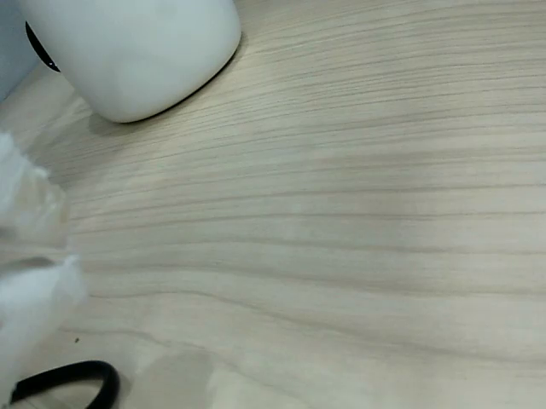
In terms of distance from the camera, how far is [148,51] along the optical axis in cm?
18.3

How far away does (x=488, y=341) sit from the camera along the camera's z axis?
0.087 m

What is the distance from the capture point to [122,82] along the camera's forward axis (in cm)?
19.0

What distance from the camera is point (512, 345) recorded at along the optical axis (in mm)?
84

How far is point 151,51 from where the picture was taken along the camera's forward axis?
0.602 ft
